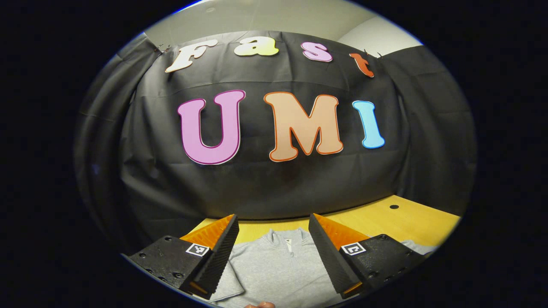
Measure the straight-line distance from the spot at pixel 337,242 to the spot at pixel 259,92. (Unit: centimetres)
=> roughly 59.0 cm
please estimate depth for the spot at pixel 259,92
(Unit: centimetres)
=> roughly 51.5 cm
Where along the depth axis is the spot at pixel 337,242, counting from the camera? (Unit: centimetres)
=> roughly 7.5 cm
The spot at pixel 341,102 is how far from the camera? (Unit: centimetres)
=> roughly 56.2 cm
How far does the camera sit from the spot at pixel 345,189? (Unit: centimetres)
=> roughly 56.1 cm
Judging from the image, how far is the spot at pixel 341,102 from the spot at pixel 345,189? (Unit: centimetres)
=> roughly 47.4 cm
